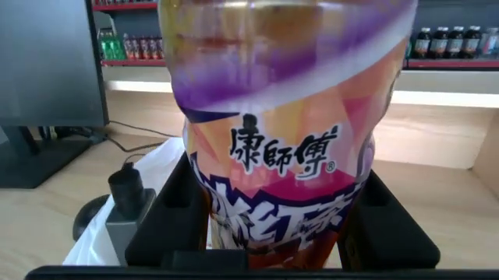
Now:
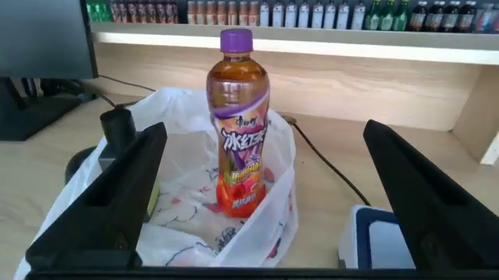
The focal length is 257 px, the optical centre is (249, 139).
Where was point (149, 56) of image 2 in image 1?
[159, 97]
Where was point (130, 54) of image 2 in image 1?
[141, 96]
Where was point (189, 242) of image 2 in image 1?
out of view
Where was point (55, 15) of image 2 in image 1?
[70, 66]
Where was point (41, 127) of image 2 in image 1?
[52, 173]
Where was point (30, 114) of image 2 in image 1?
[42, 160]
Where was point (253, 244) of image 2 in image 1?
out of view
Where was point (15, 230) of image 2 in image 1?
out of view
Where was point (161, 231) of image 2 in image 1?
out of view
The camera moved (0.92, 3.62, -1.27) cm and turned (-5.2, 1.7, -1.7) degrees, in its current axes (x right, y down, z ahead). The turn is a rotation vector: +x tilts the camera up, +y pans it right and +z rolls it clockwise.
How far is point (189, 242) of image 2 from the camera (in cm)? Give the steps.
In image 1: out of view, so can't triangulate
Depth ≈ 29.0 cm
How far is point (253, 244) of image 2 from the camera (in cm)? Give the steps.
In image 1: out of view, so can't triangulate
Depth ≈ 24.6 cm
